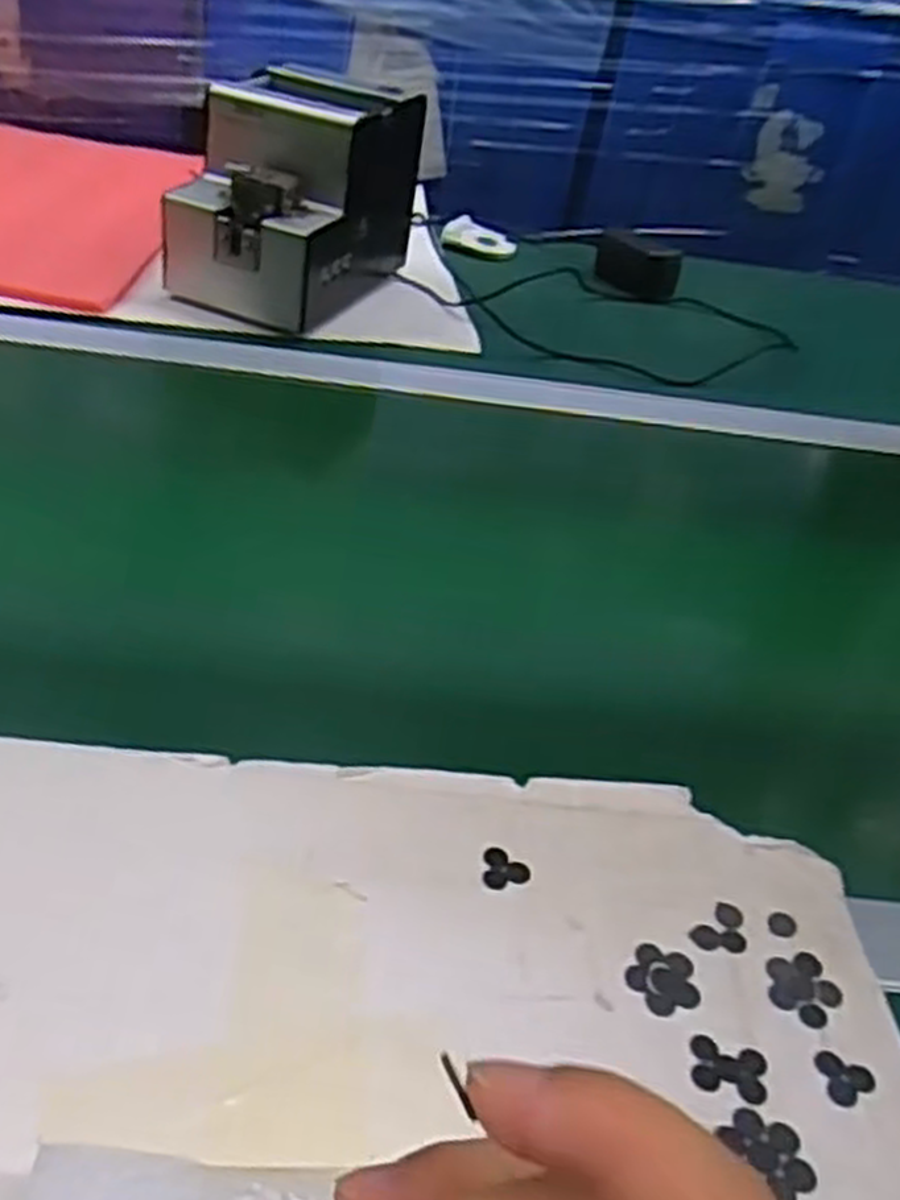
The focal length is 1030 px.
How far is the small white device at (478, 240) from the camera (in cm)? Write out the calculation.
Edge pixels: (443, 227), (516, 251)
True size ≈ 7.5 cm
Size in pixels = √((516 - 443)² + (251 - 227)²) = 77 px
Distance = focal length × true size / size in pixels = 1030 × 7.5 / 77 = 100.3 cm
